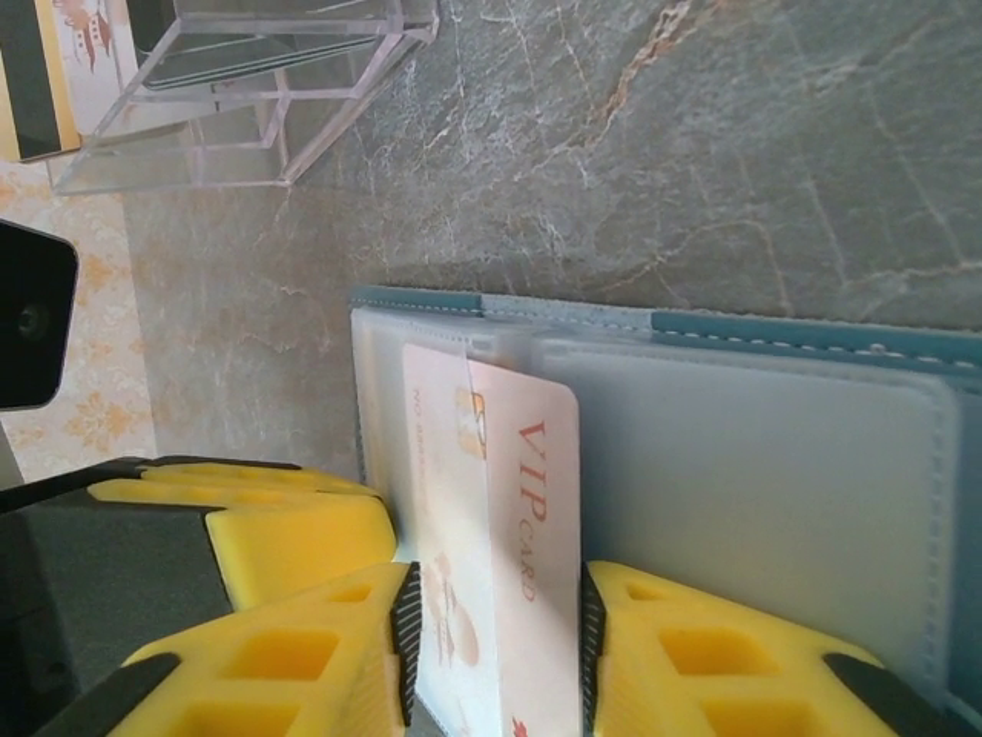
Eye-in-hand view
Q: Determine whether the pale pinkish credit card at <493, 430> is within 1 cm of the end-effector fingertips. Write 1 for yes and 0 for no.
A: 0
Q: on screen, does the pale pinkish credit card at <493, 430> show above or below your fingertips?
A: above
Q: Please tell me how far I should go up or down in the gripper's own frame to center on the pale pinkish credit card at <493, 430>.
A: up by 2.0 cm
